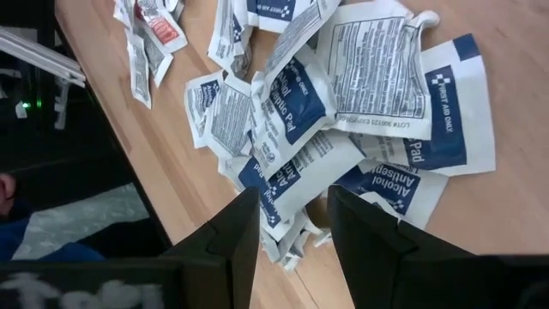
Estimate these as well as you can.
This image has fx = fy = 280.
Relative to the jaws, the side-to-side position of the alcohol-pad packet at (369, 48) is 2.2 cm right.
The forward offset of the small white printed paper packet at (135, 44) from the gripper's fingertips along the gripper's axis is 14.8 cm.
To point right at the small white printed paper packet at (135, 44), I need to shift 12.2 cm left and 6.0 cm up.
